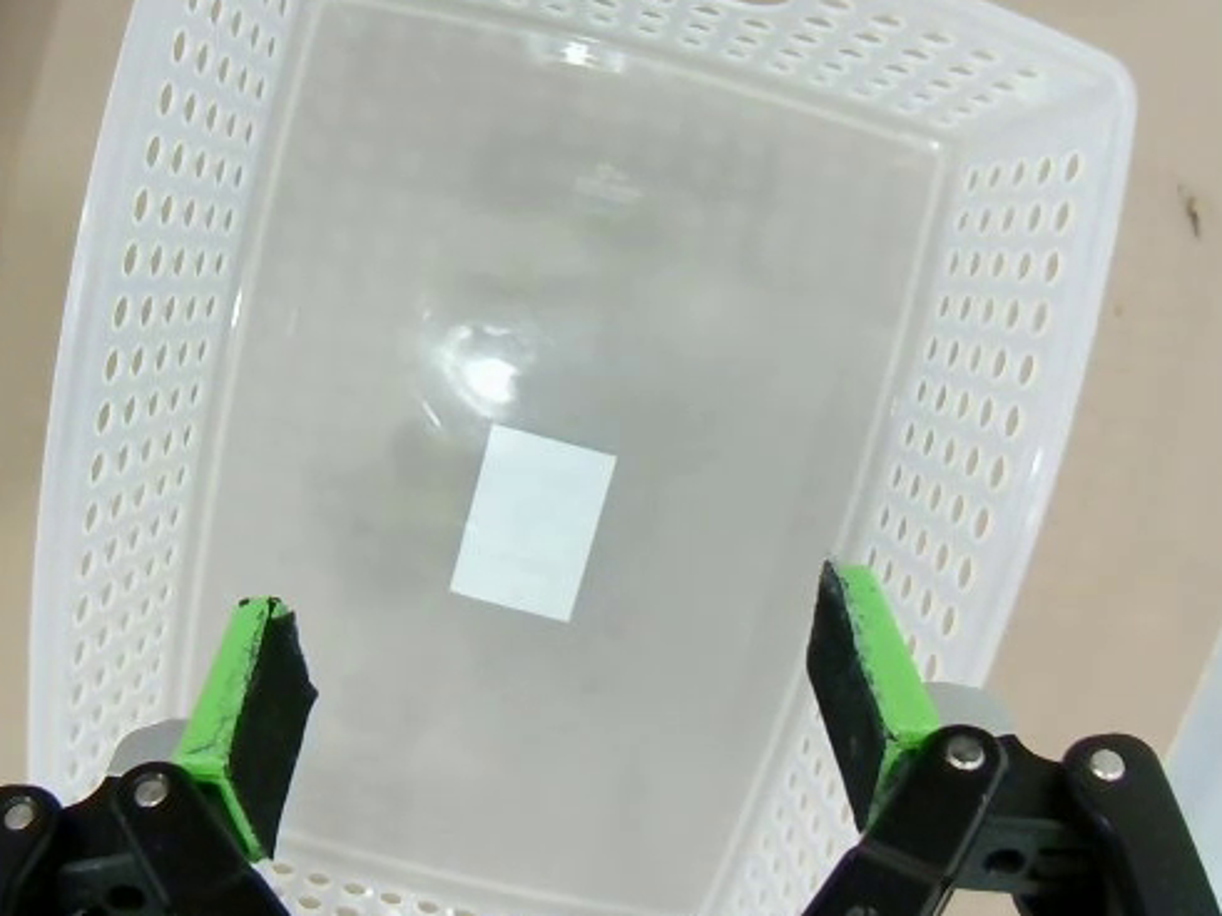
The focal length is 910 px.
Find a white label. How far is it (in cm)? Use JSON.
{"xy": [538, 518], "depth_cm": 25.4}
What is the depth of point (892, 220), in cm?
24.2
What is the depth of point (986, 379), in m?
0.202
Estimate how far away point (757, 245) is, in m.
0.244
